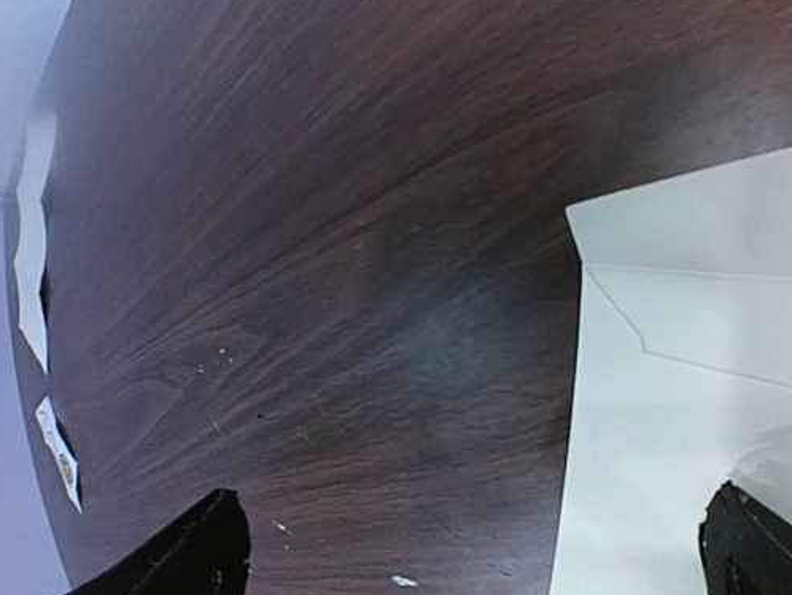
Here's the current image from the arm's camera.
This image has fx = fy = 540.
how to center the jaws on the envelope @ (x=773, y=334)? left or right, up or down, how much
Use inches.
Right 2.2 inches, then up 1.4 inches.
What's the remaining forward stroke to the envelope @ (x=773, y=334) in inches?
0.5 inches.
